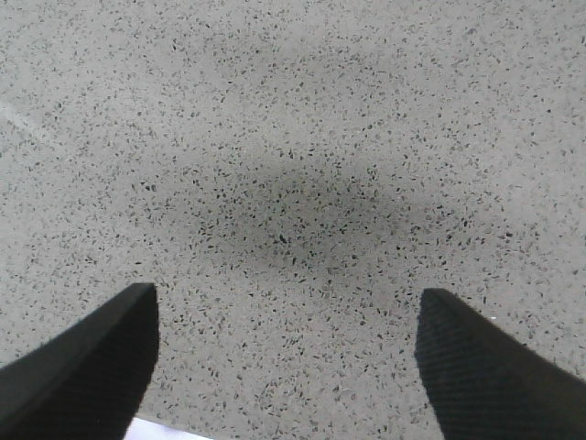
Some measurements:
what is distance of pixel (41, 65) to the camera 29.1 cm
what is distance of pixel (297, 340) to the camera 23.6 cm
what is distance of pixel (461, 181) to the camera 24.8 cm
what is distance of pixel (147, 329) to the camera 11.2 cm
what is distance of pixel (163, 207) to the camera 26.0 cm
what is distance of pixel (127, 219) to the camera 26.1 cm
